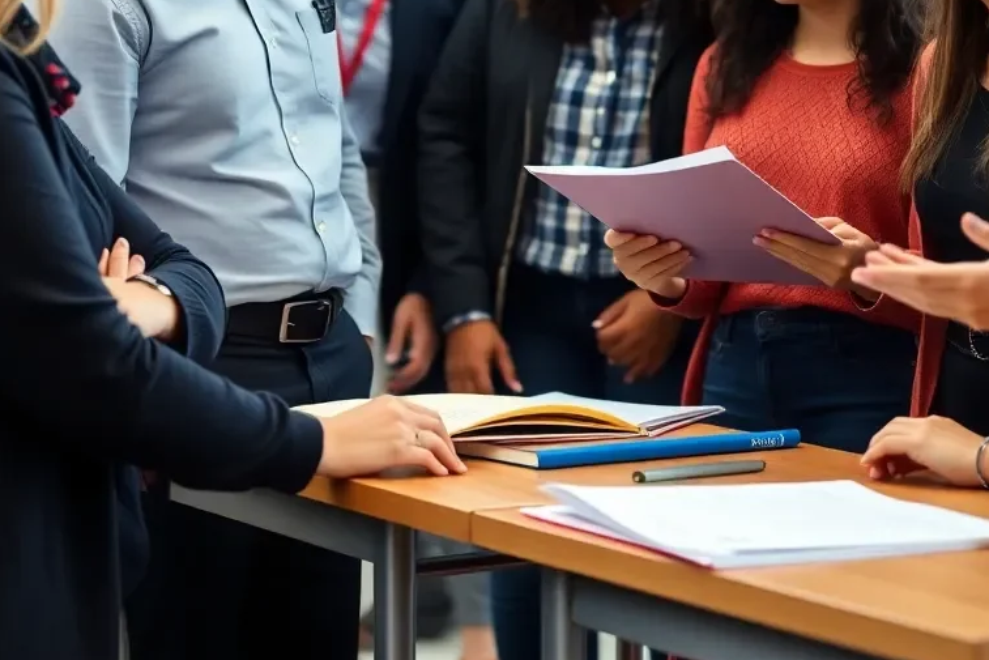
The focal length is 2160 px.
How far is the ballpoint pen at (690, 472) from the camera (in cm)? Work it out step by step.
Edge pixels: (632, 478), (765, 463)
Real size across the line of sight ≈ 13.8 cm
Size in the image = √((765 − 632)² + (478 − 463)²) = 134 px
Distance from the camera = focal length × real size / size in the image = 2160 × 13.8 / 134 = 222.4 cm
